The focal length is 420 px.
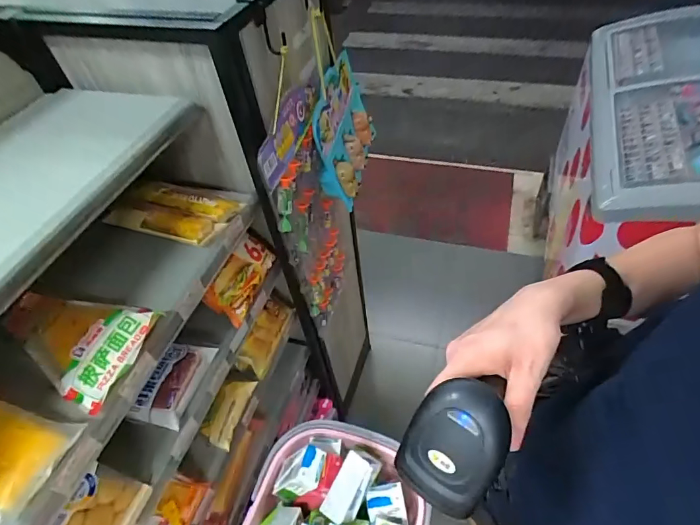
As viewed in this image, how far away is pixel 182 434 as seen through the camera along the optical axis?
2.047ft

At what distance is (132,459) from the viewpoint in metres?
0.608

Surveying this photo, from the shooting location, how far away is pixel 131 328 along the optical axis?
0.536 metres

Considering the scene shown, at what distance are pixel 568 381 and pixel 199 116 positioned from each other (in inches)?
23.81

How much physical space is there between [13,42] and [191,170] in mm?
293

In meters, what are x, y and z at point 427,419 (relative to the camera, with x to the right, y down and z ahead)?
(0.058, 0.117, 0.312)

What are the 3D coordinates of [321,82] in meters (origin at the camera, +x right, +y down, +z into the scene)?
(-0.051, -0.323, 0.757)

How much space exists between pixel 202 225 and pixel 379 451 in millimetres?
531

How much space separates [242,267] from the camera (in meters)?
0.731

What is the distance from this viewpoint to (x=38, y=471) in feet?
1.403

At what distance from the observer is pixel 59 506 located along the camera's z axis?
0.443 metres

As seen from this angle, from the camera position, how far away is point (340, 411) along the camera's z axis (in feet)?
4.724

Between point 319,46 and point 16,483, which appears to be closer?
point 16,483

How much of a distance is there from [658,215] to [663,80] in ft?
2.631

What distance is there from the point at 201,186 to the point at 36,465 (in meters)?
0.471

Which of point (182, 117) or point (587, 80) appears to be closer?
point (182, 117)

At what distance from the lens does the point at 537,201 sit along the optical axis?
2478 mm

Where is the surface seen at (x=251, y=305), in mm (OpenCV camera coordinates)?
(-178, 77, 763)

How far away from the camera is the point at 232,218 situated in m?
0.674

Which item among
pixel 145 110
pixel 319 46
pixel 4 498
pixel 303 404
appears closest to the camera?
pixel 4 498

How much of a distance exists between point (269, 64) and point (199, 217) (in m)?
0.252

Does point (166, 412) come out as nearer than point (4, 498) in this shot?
No

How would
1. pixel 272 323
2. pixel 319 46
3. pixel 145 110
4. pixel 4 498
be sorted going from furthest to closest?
pixel 272 323
pixel 319 46
pixel 145 110
pixel 4 498
